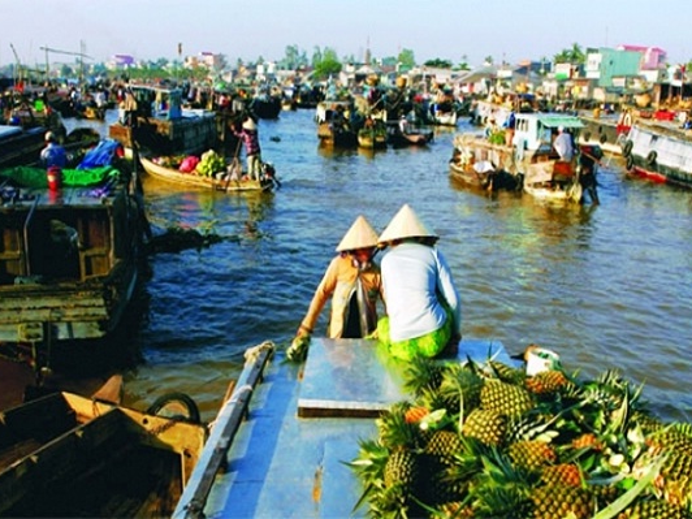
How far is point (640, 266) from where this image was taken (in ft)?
50.7

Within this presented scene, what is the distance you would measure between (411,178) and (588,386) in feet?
80.7

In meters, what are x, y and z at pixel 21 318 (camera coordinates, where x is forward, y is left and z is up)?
(8.02, 3.73, -0.67)

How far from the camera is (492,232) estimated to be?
1874 cm

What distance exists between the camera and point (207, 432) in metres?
5.30

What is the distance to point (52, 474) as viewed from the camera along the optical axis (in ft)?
16.9

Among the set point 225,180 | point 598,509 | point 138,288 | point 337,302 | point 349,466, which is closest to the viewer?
point 598,509

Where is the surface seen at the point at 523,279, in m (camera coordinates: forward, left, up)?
(14.21, -3.64, -0.40)

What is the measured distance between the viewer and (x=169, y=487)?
5.67m

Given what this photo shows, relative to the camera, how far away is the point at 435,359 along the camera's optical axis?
14.8 feet

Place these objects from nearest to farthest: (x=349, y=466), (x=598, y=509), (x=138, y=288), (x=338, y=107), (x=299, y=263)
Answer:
(x=598, y=509) < (x=349, y=466) < (x=138, y=288) < (x=299, y=263) < (x=338, y=107)

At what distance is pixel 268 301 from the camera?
12378mm

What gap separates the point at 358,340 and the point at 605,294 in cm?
970

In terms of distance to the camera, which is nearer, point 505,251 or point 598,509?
point 598,509

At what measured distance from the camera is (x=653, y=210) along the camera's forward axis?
22.7 metres

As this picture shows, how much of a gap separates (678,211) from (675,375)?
1465 centimetres

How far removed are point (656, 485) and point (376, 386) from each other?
5.73 feet

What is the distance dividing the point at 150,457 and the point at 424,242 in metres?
2.99

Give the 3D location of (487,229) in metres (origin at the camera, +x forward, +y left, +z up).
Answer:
(19.08, -3.88, 0.82)

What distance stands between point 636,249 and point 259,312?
10247mm

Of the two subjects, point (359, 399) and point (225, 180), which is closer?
point (359, 399)

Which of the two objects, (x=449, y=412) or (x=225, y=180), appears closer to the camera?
(x=449, y=412)

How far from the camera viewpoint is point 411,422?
340 centimetres
